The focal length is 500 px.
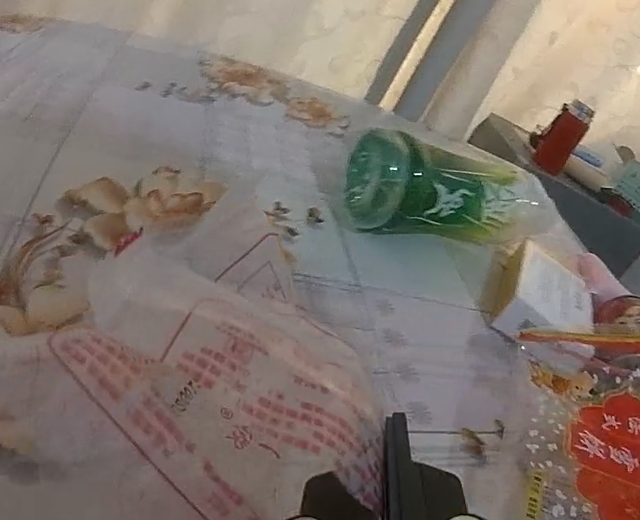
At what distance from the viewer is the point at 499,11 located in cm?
91.0

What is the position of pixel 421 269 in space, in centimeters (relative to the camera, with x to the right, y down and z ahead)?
(6.7, 0.6, 32.4)

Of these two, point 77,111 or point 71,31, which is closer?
point 77,111

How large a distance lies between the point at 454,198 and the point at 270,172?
127 millimetres

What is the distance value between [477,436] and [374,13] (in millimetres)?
984

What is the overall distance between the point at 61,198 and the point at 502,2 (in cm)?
97.7

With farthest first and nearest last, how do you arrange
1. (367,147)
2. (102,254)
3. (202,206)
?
(367,147) → (202,206) → (102,254)

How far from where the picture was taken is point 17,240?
20.0cm

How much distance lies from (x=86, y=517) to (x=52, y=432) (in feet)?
0.104

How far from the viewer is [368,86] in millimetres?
1085

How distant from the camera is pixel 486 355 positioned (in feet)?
0.918

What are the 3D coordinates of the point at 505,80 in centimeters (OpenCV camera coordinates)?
(43.0, -43.8, 108.2)

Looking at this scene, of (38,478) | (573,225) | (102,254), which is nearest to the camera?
(38,478)

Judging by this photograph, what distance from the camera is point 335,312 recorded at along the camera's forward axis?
25.4cm

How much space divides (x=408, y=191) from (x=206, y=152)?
13.7 centimetres

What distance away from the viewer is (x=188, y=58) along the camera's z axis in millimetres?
454

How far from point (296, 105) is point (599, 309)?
1.050ft

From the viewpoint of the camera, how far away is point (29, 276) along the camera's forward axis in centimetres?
18.8

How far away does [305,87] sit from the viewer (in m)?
0.504

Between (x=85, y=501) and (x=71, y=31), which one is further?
(x=71, y=31)

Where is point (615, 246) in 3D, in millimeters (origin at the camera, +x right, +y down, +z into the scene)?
(767, -50, 1142)

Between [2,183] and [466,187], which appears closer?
[2,183]

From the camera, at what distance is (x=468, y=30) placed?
949 mm
